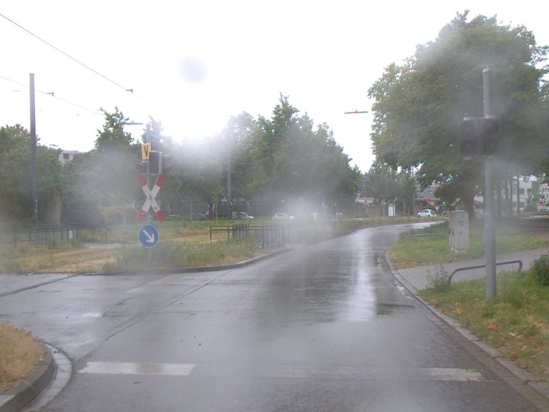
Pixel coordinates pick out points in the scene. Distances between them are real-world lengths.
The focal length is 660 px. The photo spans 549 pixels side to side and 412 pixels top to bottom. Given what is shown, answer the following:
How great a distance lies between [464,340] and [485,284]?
3.85m

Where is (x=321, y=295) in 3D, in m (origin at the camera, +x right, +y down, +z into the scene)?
(0.89, 1.60, 12.47)

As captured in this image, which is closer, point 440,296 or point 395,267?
point 440,296

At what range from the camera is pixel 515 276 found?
1251 centimetres

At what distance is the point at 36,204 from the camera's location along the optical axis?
50.3 metres

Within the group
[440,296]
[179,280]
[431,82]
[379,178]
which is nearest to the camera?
[440,296]

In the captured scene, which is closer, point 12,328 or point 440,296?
point 12,328

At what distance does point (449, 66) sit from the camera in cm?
3682

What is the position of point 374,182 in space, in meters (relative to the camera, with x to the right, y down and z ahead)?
(11.39, -2.53, 75.41)

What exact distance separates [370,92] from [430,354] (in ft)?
181

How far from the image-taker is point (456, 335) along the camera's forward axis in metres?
8.47

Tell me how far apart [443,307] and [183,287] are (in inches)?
358

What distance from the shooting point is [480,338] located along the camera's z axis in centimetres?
805

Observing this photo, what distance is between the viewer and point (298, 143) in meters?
36.6

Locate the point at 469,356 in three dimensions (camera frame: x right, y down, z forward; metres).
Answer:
(2.12, 1.55, 7.16)

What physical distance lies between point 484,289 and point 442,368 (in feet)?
16.9

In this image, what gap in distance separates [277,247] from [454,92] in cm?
1699

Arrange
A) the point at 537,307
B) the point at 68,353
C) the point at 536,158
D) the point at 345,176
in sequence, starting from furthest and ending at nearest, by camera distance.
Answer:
1. the point at 345,176
2. the point at 536,158
3. the point at 537,307
4. the point at 68,353

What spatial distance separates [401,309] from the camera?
1063cm

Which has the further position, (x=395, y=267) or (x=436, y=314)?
(x=395, y=267)

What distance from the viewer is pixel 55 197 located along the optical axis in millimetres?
53054

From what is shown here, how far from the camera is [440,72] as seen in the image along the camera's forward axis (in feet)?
129

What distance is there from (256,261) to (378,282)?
281 inches
